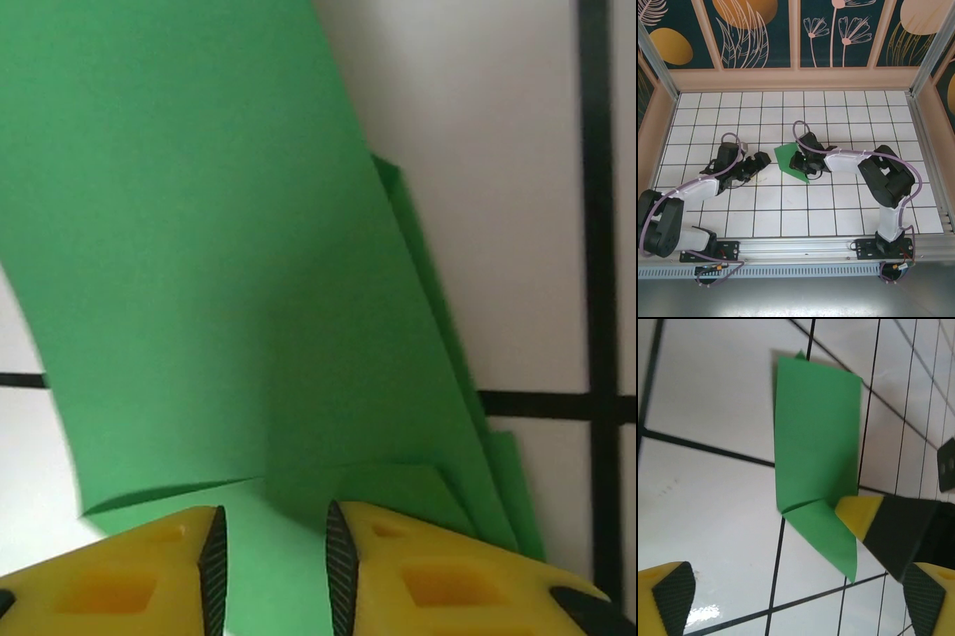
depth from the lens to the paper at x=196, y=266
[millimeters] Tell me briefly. It's roughly 99 mm from the lens.
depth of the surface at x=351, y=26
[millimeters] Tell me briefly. It's roughly 84 mm from the lens.
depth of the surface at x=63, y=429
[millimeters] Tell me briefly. It's roughly 129 mm from the lens.
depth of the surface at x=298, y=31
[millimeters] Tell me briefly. It's roughly 84 mm from the lens.
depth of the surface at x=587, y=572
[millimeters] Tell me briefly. It's roughly 82 mm from the lens.
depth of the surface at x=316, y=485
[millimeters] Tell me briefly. It's roughly 95 mm from the lens.
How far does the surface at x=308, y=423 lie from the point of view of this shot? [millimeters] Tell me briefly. It's 93 mm away.
